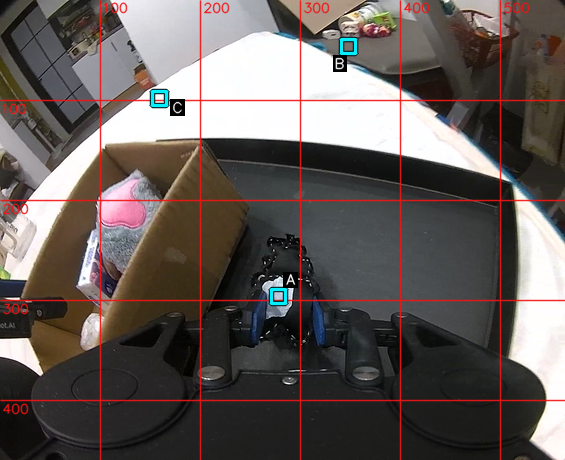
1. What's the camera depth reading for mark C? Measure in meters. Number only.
0.514
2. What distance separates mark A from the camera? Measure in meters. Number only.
0.130
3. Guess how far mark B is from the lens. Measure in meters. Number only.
0.478
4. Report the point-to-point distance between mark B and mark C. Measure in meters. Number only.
0.459
